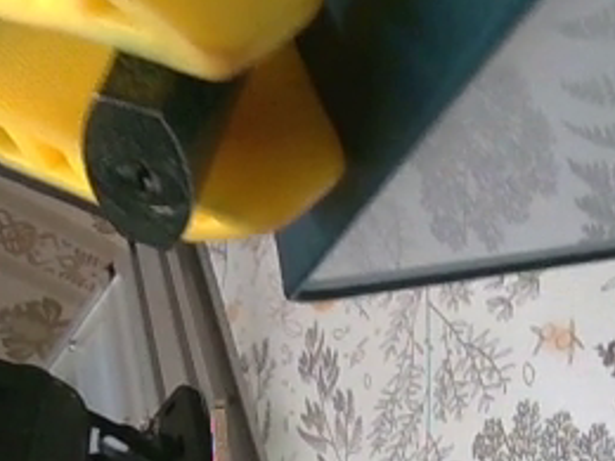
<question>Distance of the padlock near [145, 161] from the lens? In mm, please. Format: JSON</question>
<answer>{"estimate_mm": 100}</answer>
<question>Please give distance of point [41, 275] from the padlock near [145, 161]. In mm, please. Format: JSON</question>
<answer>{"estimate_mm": 654}</answer>
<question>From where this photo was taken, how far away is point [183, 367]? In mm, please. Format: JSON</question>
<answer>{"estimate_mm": 547}</answer>
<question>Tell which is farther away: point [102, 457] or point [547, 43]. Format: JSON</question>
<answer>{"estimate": "point [102, 457]"}</answer>
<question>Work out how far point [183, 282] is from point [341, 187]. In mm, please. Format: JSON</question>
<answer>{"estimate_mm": 481}</answer>
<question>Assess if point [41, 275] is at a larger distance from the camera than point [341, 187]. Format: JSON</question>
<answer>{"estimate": true}</answer>
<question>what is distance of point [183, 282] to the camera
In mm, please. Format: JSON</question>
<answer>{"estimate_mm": 601}</answer>
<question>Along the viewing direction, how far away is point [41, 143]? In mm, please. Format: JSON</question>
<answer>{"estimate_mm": 135}</answer>
